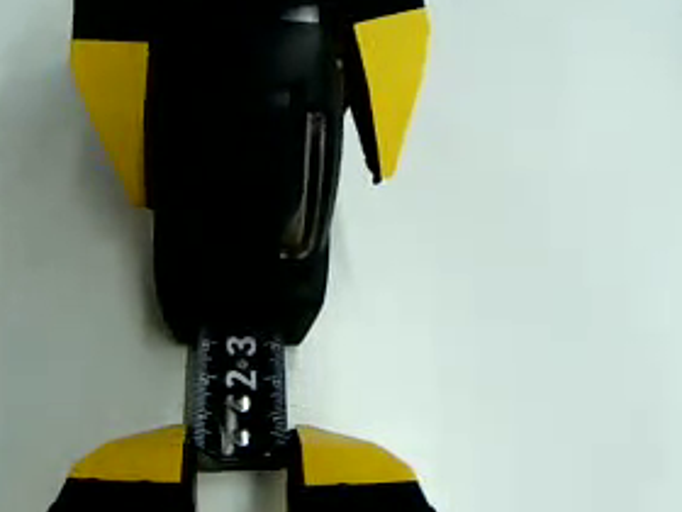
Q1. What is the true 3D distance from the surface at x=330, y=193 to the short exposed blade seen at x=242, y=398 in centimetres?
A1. Just about 5.4 cm.

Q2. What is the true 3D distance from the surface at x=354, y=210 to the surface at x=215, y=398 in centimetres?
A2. Just about 8.9 cm.

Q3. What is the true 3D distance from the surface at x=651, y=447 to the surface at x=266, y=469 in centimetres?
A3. Just about 12.6 cm.

